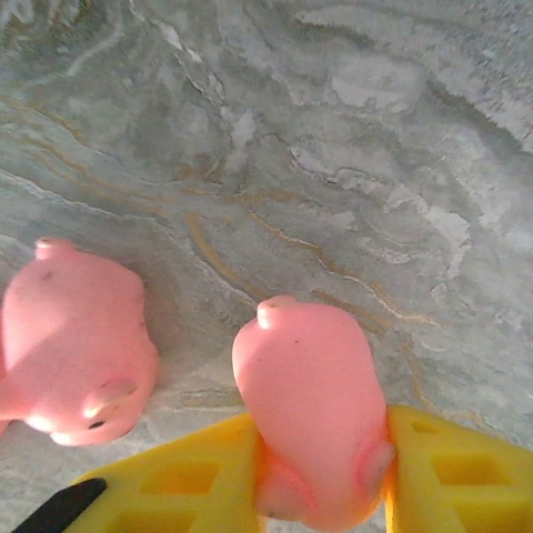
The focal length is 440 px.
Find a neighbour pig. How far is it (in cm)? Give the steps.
Location: (76, 345)
Edges: (44, 432), (109, 260)
Apparent span = sqrt((109 - 44)^2 + (432 - 260)^2) = 184 px
Actual span: about 4.0 cm
Depth = focal length * actual span / apparent span = 440 * 4.0 / 184 = 9.6 cm
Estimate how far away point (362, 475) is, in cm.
7.3
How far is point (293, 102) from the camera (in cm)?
11.5
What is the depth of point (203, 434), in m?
0.079
